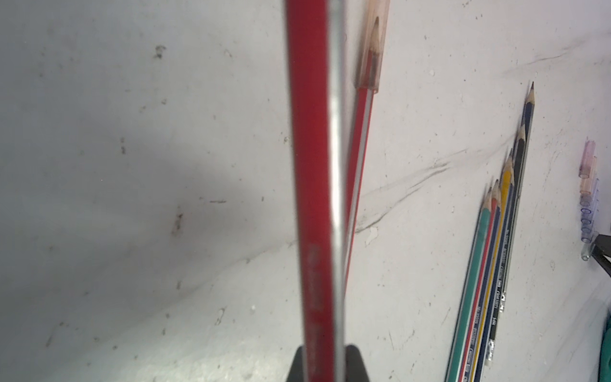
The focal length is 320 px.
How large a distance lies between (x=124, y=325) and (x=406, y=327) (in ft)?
0.48

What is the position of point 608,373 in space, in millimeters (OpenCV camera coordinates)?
(476, 267, 479)

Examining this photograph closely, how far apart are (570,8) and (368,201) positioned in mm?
340

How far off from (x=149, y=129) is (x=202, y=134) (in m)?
0.02

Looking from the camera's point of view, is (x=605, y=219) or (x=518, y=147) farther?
(x=605, y=219)

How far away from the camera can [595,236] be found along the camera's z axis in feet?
1.38

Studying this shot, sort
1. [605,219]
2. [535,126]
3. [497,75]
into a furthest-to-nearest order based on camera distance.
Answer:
1. [605,219]
2. [535,126]
3. [497,75]

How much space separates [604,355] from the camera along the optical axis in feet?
1.58

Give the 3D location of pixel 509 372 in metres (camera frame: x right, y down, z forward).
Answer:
(0.184, 0.153, 0.282)

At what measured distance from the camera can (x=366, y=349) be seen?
172 millimetres

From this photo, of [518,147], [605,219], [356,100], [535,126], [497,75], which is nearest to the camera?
[356,100]

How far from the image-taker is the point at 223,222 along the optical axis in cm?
12.3

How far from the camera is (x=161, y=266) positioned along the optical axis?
113 mm

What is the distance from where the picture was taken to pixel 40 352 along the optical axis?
3.84 inches

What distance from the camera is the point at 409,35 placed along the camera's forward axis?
173 millimetres

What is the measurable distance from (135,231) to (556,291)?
42.1 centimetres

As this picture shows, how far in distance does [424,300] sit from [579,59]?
0.34 m

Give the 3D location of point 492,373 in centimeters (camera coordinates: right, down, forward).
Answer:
(15.7, 14.3, 26.3)

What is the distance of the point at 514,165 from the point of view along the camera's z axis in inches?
10.03

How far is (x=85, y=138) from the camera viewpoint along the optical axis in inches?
3.89

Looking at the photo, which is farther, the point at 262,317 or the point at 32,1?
the point at 262,317

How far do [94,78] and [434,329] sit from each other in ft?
0.71

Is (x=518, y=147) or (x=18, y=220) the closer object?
(x=18, y=220)
